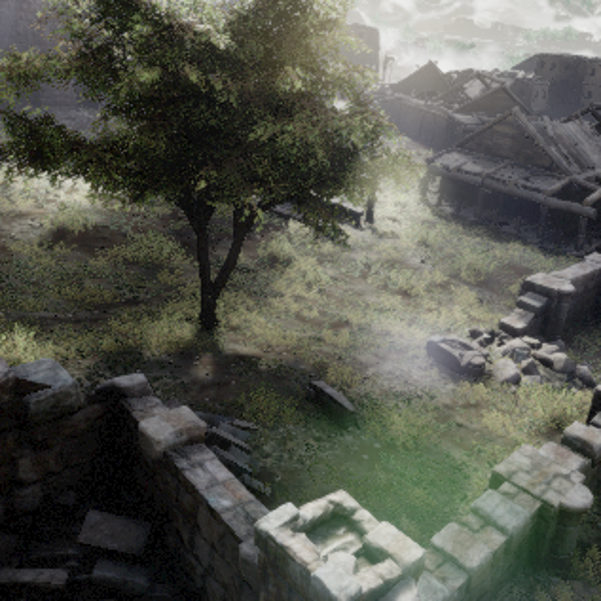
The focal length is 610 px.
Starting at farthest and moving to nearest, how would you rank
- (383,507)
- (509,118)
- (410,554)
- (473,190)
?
(473,190), (509,118), (383,507), (410,554)

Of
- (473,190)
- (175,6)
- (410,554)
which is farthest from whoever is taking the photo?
(473,190)

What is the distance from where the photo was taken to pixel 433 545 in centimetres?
921

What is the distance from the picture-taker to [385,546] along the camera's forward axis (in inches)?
270

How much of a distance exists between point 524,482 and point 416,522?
87.0 inches

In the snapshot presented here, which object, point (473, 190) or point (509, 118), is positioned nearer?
point (509, 118)

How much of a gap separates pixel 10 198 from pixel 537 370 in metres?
18.6

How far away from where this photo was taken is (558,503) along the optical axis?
10.1m

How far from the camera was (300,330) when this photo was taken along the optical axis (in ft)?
59.5

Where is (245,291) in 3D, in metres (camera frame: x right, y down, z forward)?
(-1.62, -0.37, 20.46)

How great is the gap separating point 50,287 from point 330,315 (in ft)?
25.9

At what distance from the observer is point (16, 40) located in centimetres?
3971

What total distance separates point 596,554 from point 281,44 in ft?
42.8

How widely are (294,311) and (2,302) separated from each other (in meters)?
7.69

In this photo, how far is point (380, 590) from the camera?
20.8ft

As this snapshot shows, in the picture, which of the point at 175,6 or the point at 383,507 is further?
the point at 175,6

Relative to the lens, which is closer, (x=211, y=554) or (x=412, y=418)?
(x=211, y=554)

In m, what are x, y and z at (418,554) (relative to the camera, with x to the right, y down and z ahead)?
(1.34, 2.78, 6.77)

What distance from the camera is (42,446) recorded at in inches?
369

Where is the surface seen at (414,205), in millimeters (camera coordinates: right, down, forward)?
(7165, -5899, 36534)

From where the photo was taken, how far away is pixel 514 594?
10.0 m

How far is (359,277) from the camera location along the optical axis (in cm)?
2282

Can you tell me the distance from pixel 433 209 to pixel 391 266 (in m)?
13.1
